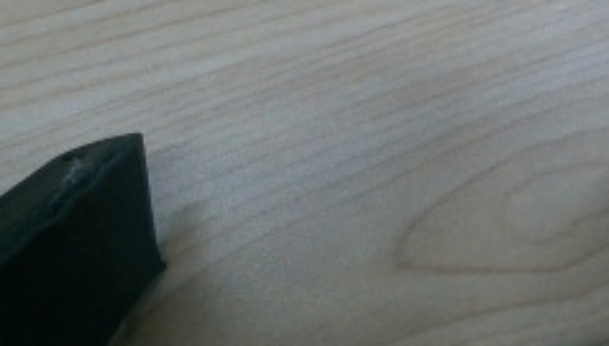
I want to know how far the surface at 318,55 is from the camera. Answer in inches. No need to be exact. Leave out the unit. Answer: 4
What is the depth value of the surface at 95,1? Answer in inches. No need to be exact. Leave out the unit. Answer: 5
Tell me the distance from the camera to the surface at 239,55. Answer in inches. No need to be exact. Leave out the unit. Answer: 5
